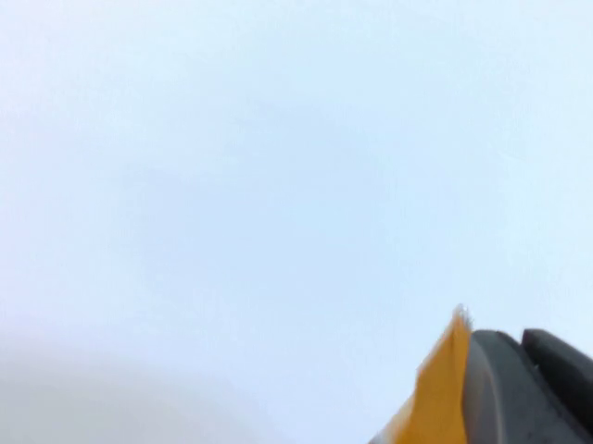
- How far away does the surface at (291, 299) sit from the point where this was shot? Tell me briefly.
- Somewhere near 418 mm.
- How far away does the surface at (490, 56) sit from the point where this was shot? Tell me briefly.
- Somewhere near 378 mm.
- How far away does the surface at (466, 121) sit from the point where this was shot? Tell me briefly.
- Somewhere near 391 mm.
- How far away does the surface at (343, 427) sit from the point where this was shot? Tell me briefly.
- Somewhere near 461 mm.
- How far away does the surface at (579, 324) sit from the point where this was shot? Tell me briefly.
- Somewhere near 456 mm.
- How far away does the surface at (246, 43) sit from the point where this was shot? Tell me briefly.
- Somewhere near 363 mm.
